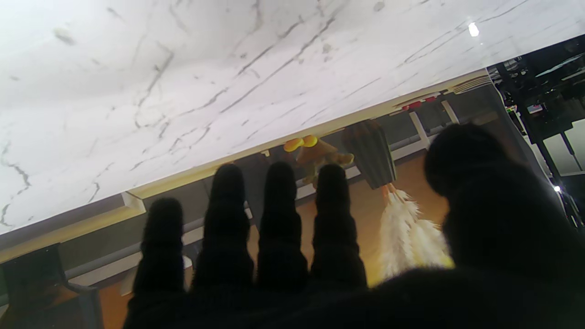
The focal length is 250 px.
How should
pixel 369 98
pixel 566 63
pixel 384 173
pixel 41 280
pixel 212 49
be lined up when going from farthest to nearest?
pixel 566 63 > pixel 384 173 > pixel 41 280 > pixel 369 98 > pixel 212 49

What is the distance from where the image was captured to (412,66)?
0.28m

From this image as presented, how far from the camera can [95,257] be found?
0.53m

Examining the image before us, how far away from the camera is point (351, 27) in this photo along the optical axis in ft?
0.56

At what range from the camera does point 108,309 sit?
20.21 inches

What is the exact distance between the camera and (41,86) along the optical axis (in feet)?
0.41

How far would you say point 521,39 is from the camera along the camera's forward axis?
30.5cm

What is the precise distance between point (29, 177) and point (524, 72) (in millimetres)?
3233

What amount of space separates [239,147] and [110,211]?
0.38 meters

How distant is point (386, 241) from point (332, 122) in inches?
14.10

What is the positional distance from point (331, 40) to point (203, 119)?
0.418 feet

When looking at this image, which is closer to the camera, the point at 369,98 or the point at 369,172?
the point at 369,98

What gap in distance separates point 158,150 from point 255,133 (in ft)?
0.38

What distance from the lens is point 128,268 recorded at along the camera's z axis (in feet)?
1.76

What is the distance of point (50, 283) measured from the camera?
502 mm

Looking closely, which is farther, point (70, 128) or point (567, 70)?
point (567, 70)

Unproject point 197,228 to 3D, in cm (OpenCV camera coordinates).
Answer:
(-20.7, 15.2, 59.8)

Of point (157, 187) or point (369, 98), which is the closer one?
point (369, 98)

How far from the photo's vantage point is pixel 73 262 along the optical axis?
515mm

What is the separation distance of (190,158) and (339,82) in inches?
8.04

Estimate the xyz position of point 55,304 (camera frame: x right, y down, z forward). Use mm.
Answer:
(-466, 284, 496)

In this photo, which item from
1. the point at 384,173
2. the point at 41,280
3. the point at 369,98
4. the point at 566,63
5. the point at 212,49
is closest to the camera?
the point at 212,49

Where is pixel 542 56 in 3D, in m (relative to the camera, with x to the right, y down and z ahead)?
(2.240, -0.936, 2.110)
